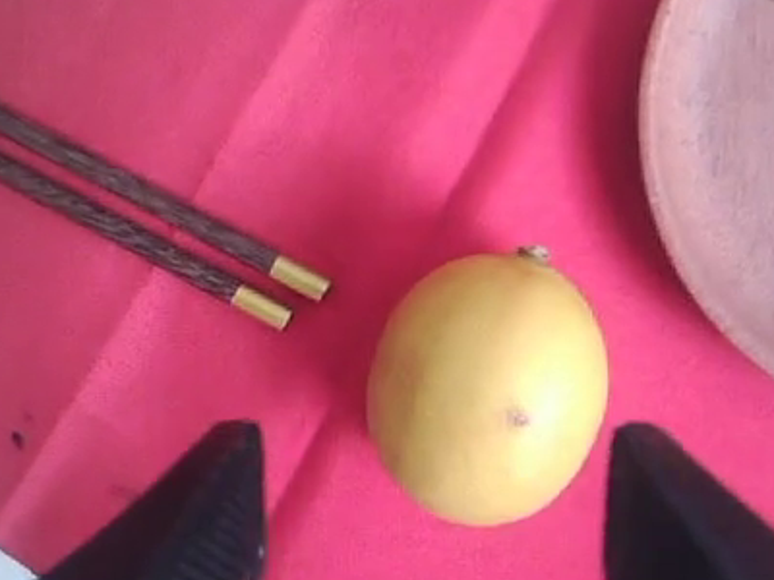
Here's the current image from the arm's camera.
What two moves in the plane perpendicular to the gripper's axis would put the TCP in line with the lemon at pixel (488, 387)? Right 11 millimeters and down 25 millimeters.
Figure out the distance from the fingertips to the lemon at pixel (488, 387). ~74 millimeters.
